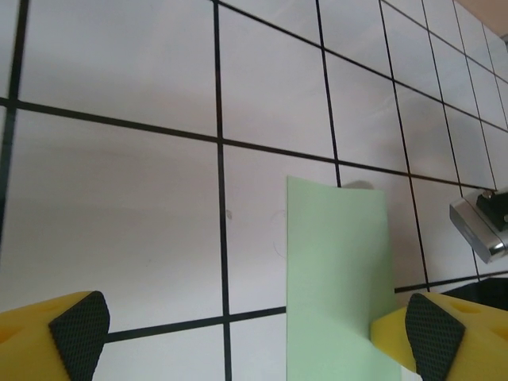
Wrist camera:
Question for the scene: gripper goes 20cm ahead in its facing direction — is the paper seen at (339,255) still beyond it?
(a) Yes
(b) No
(b)
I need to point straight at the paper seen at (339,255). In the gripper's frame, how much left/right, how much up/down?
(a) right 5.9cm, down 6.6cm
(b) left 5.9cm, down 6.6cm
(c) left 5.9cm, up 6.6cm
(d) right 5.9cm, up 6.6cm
(a)
